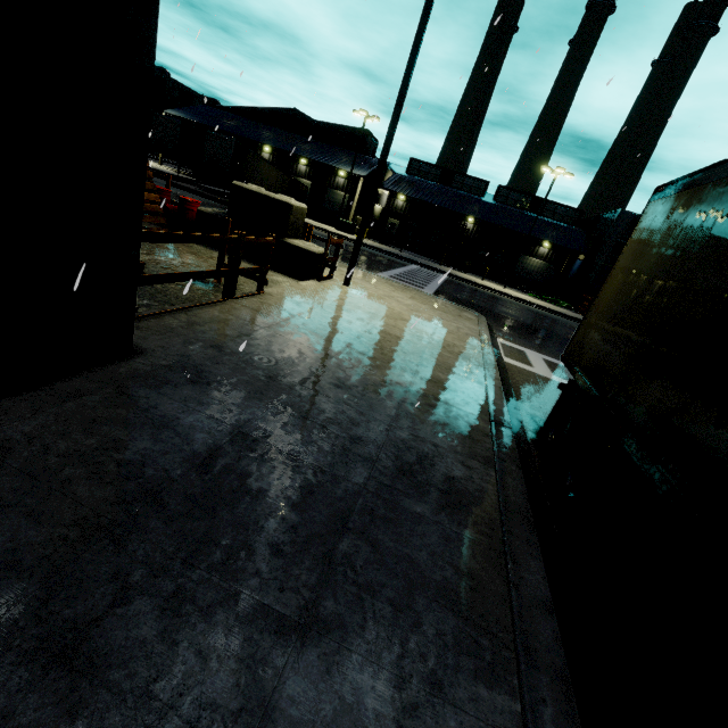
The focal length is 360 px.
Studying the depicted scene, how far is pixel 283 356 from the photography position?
511 cm

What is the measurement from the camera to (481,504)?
3.47m

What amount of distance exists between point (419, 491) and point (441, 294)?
16097mm

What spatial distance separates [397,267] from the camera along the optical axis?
23.2 m

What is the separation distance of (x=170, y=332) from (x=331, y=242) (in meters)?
6.46

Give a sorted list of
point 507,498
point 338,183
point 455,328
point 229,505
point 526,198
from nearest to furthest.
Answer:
point 229,505
point 507,498
point 455,328
point 338,183
point 526,198

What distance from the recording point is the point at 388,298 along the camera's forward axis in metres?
11.4

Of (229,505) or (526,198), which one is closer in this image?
(229,505)

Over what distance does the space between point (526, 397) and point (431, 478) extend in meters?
4.89

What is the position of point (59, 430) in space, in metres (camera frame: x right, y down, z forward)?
(-2.26, 0.50, 2.71)

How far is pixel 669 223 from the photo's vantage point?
14.7ft

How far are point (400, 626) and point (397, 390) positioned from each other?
3.31 meters

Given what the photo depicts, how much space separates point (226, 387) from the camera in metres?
3.95

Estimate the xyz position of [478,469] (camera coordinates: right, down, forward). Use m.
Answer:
(1.26, 1.16, 4.02)

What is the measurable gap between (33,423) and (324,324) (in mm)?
4780

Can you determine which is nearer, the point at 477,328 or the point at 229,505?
the point at 229,505

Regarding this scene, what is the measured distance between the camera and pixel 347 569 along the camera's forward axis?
2.40 meters

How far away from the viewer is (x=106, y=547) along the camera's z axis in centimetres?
206

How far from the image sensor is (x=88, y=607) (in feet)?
5.83

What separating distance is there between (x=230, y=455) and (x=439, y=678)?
2.08 m

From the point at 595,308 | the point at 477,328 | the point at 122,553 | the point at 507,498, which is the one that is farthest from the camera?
the point at 477,328

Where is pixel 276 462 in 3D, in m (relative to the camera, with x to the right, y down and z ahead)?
(-0.75, 0.84, 3.12)

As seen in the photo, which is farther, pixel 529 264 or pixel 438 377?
pixel 529 264
